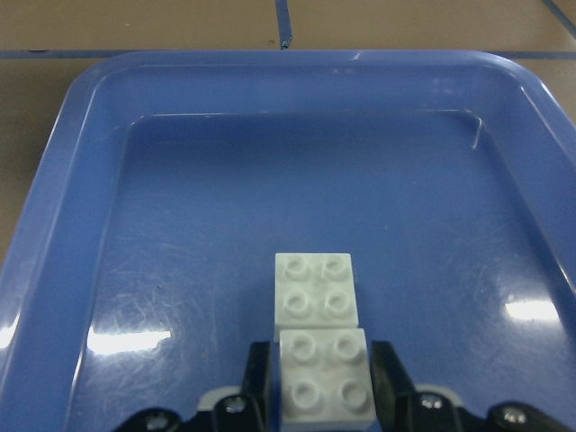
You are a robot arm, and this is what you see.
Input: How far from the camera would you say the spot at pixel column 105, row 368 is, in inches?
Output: ~6.4 in
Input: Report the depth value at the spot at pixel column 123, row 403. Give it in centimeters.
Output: ~15.6 cm
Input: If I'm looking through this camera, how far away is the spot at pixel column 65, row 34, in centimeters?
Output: ~30.8 cm
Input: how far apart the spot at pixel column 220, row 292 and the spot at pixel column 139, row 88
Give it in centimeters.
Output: ~13.4 cm
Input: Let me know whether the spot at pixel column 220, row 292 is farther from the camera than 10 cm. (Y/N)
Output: Y
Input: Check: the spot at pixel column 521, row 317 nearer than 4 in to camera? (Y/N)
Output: N
